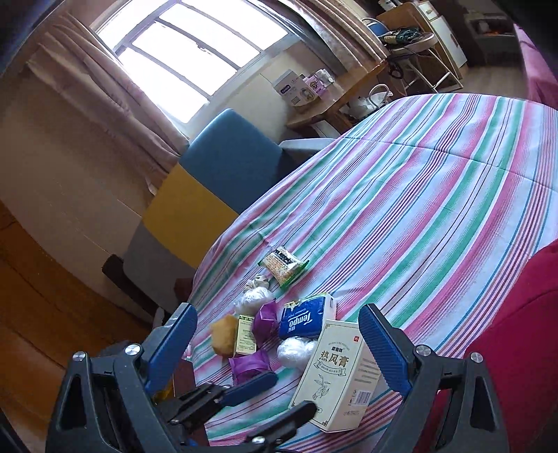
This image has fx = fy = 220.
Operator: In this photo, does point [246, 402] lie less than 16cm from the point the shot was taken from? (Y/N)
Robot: N
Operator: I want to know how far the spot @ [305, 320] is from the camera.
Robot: approximately 24.5cm
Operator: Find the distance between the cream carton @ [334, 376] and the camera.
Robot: approximately 14.5cm
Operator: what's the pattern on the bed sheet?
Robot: colourful stripes
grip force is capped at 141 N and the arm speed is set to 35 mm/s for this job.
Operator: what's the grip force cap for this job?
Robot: the grip force is capped at 141 N.
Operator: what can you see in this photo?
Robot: i can see a bed with a few small packets, crumpled bits and a carton on it, plus a headboard, a window, curtains, a wooden desk, a stool and a black gripper.
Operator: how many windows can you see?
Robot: there's one window.
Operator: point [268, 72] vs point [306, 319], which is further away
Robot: point [268, 72]
